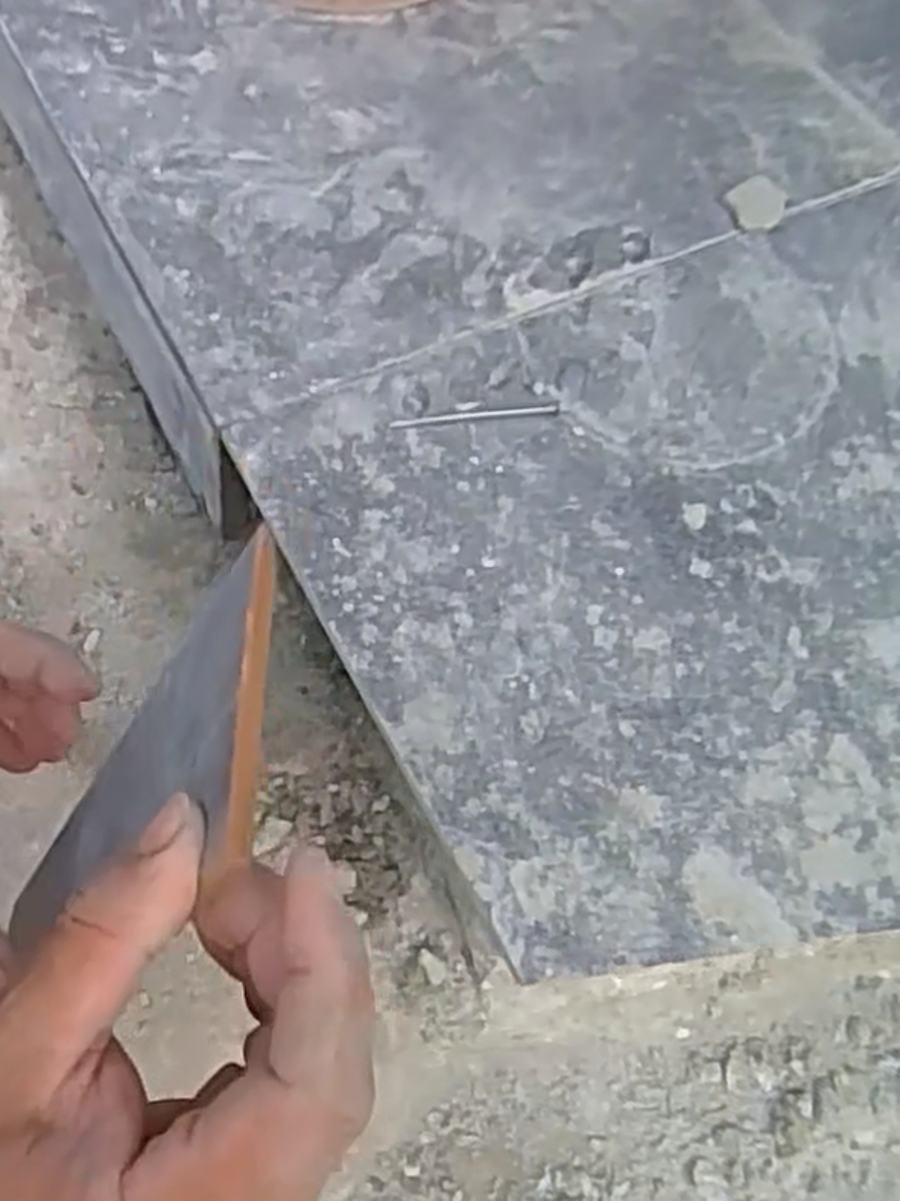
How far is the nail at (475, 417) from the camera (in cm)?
46.1
